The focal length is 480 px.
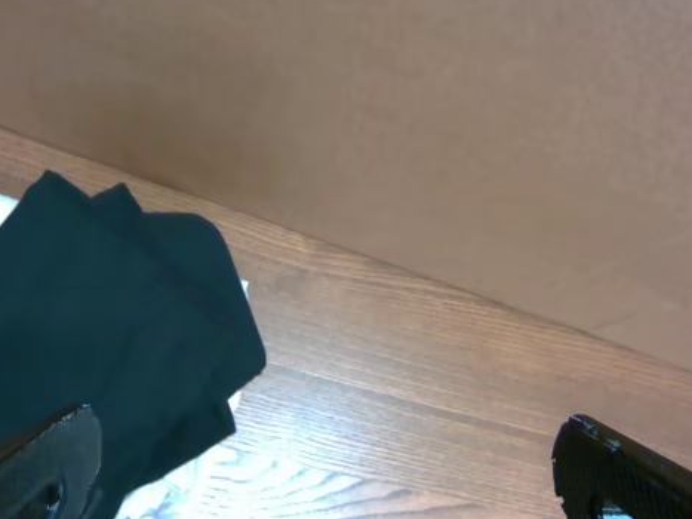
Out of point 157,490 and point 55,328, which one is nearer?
point 55,328

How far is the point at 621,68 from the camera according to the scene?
0.319 meters

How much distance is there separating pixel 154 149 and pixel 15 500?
1.479 feet

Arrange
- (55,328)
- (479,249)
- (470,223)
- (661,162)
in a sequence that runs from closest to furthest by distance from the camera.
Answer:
(55,328)
(661,162)
(470,223)
(479,249)

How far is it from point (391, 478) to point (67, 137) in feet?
1.583

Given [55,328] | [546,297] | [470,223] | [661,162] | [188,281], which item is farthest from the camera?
[546,297]

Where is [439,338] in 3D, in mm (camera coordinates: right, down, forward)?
(115, 98, 599)

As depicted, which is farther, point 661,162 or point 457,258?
point 457,258

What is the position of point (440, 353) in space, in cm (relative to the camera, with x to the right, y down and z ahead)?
(11.5, 11.5, 59.1)

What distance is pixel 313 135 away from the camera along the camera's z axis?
1.382 ft

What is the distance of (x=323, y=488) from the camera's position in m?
0.466

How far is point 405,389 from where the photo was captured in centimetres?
54.9

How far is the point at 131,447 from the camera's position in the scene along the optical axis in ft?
0.947

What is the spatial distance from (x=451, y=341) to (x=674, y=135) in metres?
0.331

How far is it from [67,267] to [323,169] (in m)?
0.246

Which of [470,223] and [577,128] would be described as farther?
[470,223]

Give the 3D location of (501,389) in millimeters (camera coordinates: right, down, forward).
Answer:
(194, 162, 605)

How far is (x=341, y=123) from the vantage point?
403mm

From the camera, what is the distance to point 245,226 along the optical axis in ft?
1.821

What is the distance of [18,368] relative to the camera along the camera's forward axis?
0.837 ft

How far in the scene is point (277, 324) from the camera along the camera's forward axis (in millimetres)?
520

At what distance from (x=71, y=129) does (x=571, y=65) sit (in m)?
0.445

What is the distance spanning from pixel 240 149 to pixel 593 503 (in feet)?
1.379
